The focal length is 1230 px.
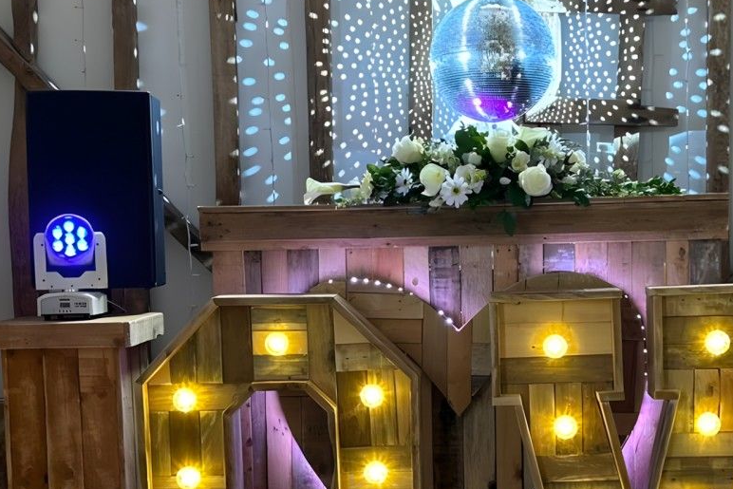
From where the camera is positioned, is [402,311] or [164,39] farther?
[164,39]

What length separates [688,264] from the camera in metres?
3.29

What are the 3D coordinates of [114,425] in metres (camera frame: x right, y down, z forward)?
(-0.65, 0.47, 3.21)

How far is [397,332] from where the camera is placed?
10.8 feet

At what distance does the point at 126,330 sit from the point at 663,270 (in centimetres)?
142

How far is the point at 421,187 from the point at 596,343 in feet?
2.31

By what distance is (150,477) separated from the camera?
3.04 m

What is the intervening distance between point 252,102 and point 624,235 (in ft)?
6.65

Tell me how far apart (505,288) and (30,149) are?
134cm

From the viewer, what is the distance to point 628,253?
330 centimetres

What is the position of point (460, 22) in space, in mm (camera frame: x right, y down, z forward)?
(296, -690, 3891)

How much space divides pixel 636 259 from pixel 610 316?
44 centimetres

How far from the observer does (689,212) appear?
10.6 feet

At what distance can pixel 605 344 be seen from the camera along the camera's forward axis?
9.53 ft

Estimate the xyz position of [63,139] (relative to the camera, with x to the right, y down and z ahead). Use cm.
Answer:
(-82, -28, 345)

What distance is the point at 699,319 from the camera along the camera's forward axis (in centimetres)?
291

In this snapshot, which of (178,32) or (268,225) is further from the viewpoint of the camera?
(178,32)

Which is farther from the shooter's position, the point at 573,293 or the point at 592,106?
the point at 592,106

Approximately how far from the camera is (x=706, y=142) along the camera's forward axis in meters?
4.75

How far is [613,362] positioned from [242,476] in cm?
114

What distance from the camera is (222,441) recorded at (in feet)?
9.93
